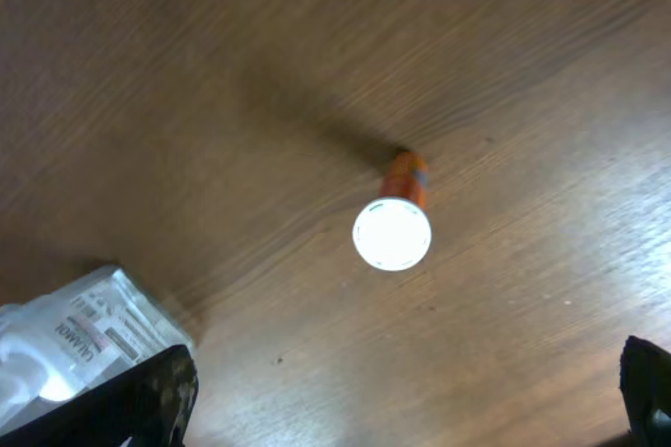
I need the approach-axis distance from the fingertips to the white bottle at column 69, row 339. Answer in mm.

150 mm

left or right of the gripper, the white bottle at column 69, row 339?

Left

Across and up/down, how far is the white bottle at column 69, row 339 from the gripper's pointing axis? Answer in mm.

225 mm left and 125 mm down

